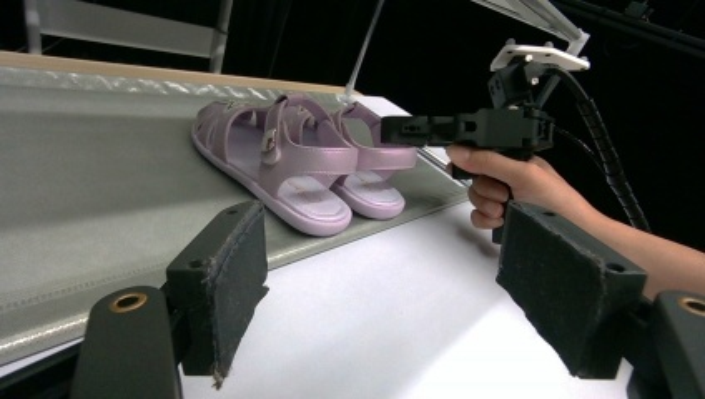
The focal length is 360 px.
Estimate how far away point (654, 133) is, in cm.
103.1
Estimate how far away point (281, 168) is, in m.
0.239
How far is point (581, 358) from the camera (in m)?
0.073
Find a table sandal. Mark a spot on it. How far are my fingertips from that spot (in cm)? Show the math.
Where the fingertips would meet: pixel (383, 223), depth ≈ 11.4 cm
Table sandal: pixel (285, 167), depth ≈ 23.8 cm
Ahead = object depth - fingertip depth = 23.8 - 11.4 = 12.4 cm
Right of the fingertips ≈ -5.4 cm
Down from the fingertips ≈ -2.9 cm
Distance = sqrt(ahead^2 + right^2 + down^2) = sqrt(12.4^2 + (-5.4)^2 + (-2.9)^2) = 13.8 cm
